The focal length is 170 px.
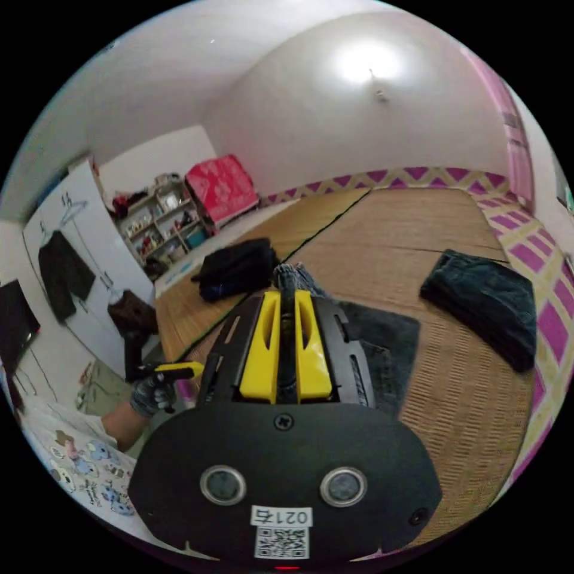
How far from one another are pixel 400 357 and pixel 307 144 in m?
2.094

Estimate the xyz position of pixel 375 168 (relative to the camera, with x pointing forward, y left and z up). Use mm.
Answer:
(1215, -829, 1169)

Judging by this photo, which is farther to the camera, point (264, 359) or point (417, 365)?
point (417, 365)

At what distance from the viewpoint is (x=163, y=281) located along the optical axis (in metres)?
1.460

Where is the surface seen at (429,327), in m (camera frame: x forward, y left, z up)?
(0.276, -0.300, -0.077)

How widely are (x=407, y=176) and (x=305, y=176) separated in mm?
1145

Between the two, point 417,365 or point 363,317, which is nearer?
point 417,365

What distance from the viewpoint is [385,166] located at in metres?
1.143

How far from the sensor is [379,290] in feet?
1.354

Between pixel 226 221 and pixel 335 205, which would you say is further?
pixel 226 221

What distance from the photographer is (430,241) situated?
0.480m

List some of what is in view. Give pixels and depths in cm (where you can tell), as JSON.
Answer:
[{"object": "jeans", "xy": [382, 335], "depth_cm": 30.7}, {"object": "folded dark garment", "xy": [484, 305]}]

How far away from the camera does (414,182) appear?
106.8cm

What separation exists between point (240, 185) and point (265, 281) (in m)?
2.339

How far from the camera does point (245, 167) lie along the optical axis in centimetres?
214.3

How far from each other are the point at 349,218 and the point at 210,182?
7.151 feet

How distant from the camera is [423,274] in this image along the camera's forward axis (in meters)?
0.390

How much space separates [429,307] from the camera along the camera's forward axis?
12.22 inches
